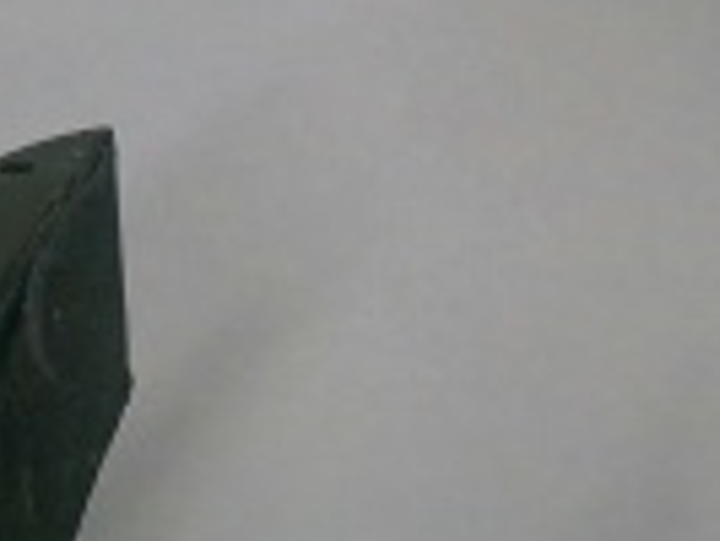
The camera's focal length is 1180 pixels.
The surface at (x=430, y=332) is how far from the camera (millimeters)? 174 mm from the camera.
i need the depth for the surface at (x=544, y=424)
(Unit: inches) About 6.9 in from the camera.
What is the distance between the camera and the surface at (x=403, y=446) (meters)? 0.164 m, roughly.
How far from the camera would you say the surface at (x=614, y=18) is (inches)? Around 8.7 in.
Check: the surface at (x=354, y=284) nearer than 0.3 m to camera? Yes.
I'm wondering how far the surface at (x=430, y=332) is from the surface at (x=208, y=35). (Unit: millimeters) It comes to 57 mm.
